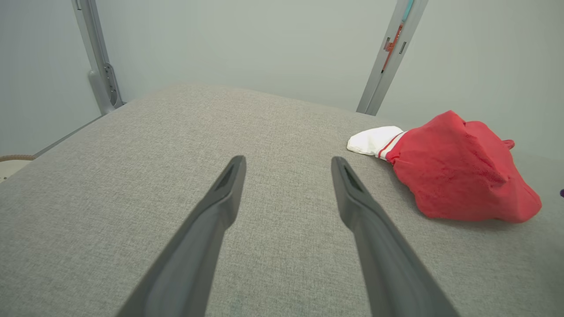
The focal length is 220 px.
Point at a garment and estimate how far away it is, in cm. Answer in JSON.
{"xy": [458, 172], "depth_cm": 21.9}
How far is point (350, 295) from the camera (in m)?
0.17
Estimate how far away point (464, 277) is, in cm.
19.5
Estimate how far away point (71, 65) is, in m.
0.63
